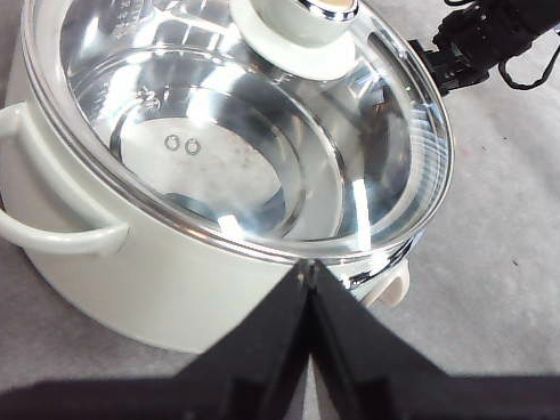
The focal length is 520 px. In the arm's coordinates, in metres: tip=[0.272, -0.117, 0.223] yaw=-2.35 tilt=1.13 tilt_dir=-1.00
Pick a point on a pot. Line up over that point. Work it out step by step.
Pot: pixel (217, 121)
Going straight down, the gripper lands: below the image
Error right in the image ≈ 0.003 m
Error up in the image ≈ 0.245 m
Image right, in the arm's axes = (cos(yaw), sin(yaw)) = (cos(-2.35), sin(-2.35)) = (-0.703, -0.711)
Image up, in the arm's axes = (-sin(yaw), cos(yaw)) = (0.711, -0.703)
Move = error right × image right + error up × image up = 0.003 × (-0.703, -0.711) + 0.245 × (0.711, -0.703) = (0.172, -0.174) m
Goal = tip + move = (0.272, -0.117) + (0.172, -0.174) = (0.444, -0.291) m
Length of the move = √(0.172² + (-0.174)²) = 0.245 m
Lined up to begin with (within 0.02 m)? 0.245 ≥ 0.02, so no
